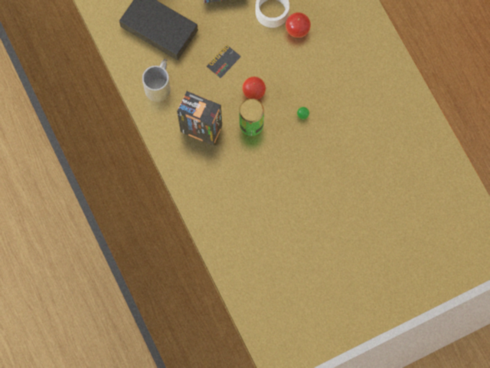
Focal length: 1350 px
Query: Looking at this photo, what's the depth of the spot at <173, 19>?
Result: Maybe 3.69 metres.
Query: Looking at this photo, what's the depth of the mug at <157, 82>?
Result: Maybe 3.69 metres.
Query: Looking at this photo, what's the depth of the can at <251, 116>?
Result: Maybe 3.53 metres.
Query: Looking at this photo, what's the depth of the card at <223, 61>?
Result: Maybe 3.70 metres.
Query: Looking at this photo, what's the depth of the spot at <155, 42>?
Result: Maybe 3.67 metres.
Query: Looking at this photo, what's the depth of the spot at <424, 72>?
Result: Maybe 4.44 metres.
